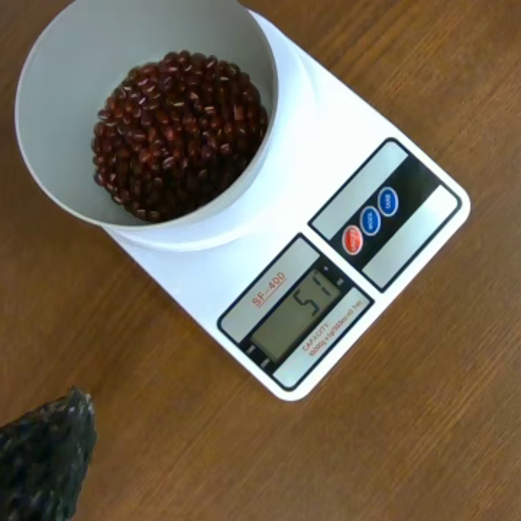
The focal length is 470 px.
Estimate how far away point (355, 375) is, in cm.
26.5
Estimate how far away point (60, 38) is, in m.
0.218
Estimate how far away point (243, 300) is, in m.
0.253
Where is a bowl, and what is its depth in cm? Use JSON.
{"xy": [109, 35], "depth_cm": 23.1}
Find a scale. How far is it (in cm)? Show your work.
Pixel: (350, 209)
Edges: (187, 311), (368, 106)
Span in the image = √((368 - 187)² + (311 - 106)²) = 273 px
True span ≈ 15.0 cm
Depth = focal length × true span / span in the image = 470 × 15.0 / 273 = 25.8 cm
